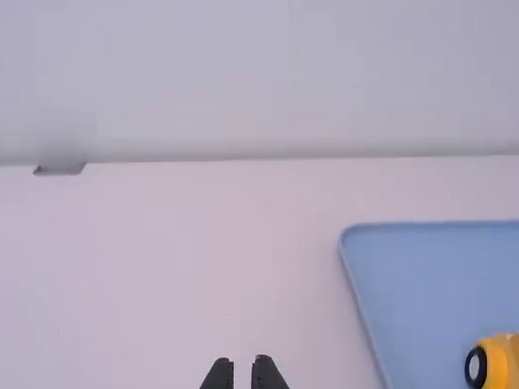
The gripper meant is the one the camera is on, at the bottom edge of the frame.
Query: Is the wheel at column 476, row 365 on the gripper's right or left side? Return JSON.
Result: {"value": "right"}
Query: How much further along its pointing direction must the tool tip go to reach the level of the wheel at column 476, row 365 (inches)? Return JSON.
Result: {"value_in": 5.0}
